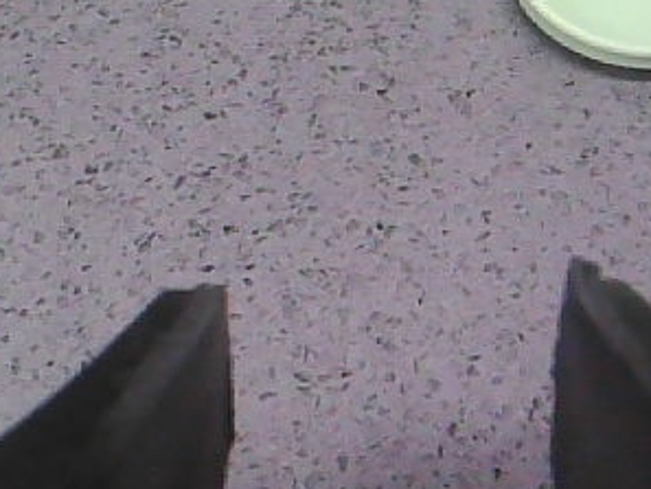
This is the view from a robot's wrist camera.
Q1. Estimate depth: point (x=110, y=180). Reply in plain English.
A1. Somewhere near 0.263 metres.

Q2. Check whether point (x=540, y=73) lies at a greater depth than point (x=93, y=395). Write 1 for yes and 0 for no.
A2. 1

Q3. More than 0.13 metres between the camera and point (x=55, y=279)? Write 1 for yes and 0 for no.
A3. 1

Q4. What's the distance to point (x=546, y=36) from the camera position? Reply in plain English.
A4. Roughly 0.284 metres from the viewpoint.

Q5. Where along the depth axis is point (x=264, y=332), counting from the camera? Reply in plain English.
A5. The depth is 0.243 metres.

Q6. How far does point (x=323, y=31) lie from the point of view of this shot? Reply in plain English.
A6. Somewhere near 0.286 metres.

